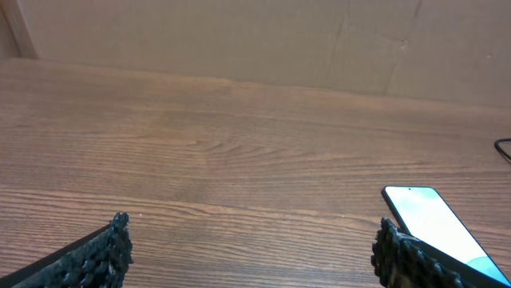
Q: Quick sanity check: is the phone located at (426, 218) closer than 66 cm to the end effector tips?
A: yep
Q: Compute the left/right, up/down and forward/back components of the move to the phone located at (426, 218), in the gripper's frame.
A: right: 20.7 cm, down: 14.5 cm, forward: 17.0 cm
